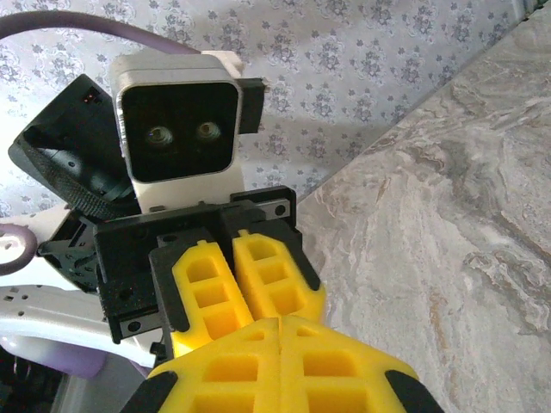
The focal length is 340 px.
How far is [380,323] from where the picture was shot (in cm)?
40.4

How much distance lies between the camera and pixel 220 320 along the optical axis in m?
0.108

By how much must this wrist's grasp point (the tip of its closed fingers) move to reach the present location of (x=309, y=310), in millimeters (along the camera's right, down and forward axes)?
(10, 0, 22)

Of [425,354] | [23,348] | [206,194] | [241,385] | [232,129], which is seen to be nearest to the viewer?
[241,385]

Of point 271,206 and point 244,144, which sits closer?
point 271,206

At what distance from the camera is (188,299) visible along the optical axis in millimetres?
109

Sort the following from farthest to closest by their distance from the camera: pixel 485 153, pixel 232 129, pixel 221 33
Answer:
pixel 221 33 → pixel 485 153 → pixel 232 129

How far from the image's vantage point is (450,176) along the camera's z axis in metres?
0.471

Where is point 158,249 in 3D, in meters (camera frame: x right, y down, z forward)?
(-0.044, 0.016, 0.124)

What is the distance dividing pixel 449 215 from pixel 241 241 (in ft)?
1.261

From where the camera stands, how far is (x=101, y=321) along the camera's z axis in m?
0.379

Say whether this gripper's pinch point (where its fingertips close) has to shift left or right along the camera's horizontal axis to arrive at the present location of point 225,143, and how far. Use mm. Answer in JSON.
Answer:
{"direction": "left", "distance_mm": 22}

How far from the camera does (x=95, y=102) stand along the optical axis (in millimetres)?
190

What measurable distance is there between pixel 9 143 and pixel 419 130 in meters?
0.684

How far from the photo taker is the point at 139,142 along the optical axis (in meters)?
0.124

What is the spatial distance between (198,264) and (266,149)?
1.828 ft

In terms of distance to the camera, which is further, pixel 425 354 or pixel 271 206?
pixel 425 354

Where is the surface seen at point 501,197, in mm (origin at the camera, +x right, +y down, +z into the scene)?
(273, -11, 404)

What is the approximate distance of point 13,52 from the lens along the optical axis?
49.0cm

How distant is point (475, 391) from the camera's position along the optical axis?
0.305m

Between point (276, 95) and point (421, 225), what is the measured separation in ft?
1.124

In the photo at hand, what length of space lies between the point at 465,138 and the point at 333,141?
25.5 cm

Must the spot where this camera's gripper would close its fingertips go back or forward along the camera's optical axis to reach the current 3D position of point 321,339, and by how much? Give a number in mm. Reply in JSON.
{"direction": "back", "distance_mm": 17}

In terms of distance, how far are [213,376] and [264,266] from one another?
0.058 metres

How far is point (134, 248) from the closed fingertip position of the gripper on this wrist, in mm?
77

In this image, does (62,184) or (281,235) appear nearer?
(281,235)

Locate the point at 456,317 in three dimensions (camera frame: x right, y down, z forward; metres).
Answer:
(0.191, 0.118, 0.353)
